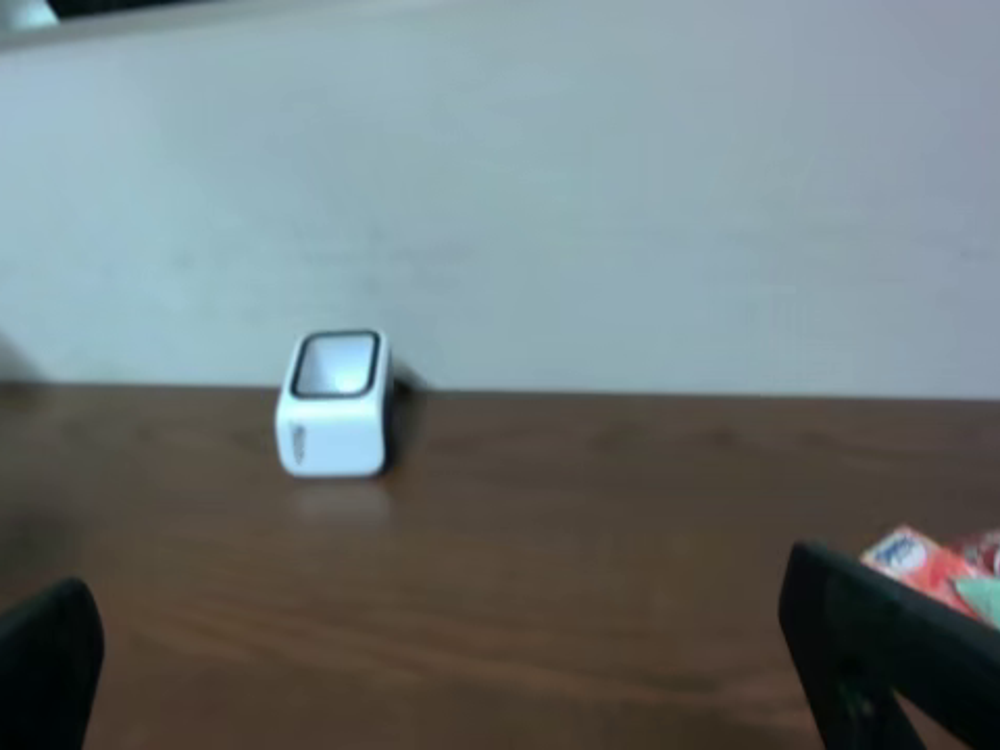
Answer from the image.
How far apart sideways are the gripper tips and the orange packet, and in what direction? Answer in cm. 27.3 centimetres to the right
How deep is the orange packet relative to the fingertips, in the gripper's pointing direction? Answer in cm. 23.2 centimetres
